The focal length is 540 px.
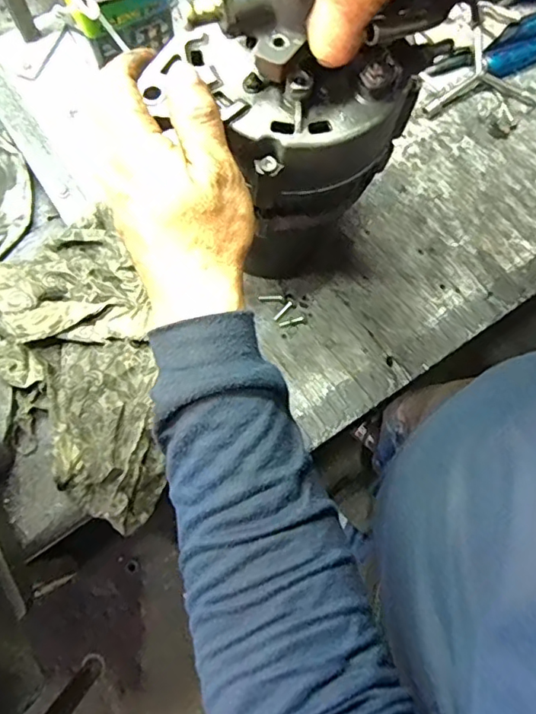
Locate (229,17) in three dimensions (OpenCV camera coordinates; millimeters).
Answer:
(-18, -161, 240)

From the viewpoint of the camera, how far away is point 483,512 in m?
0.300

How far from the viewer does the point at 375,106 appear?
0.945 ft

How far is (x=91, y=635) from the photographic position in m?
1.193

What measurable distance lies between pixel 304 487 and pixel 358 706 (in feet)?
0.325

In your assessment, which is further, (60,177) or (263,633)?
(60,177)

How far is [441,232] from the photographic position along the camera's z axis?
559 millimetres

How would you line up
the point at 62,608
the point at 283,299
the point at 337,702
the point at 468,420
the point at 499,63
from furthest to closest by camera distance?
1. the point at 62,608
2. the point at 499,63
3. the point at 283,299
4. the point at 468,420
5. the point at 337,702

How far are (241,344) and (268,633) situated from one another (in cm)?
13.9

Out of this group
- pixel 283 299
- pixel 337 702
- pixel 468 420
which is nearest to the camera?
pixel 337 702

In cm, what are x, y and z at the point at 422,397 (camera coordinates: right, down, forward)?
(22.8, 5.6, 83.9)

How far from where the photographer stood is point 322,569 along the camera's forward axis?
0.946 feet

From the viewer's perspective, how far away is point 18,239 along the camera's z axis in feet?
1.825

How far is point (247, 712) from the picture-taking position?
0.271m

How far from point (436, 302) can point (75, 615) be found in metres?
1.051

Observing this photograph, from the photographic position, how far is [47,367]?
0.486 metres

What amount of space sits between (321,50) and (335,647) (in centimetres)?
28.1

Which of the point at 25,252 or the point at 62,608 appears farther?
the point at 62,608

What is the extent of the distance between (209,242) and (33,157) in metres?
0.389

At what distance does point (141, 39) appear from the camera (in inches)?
20.04

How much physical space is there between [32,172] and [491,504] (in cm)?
52.7

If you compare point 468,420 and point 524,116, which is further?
point 524,116

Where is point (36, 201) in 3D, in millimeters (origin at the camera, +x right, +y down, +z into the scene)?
(-256, -172, 568)
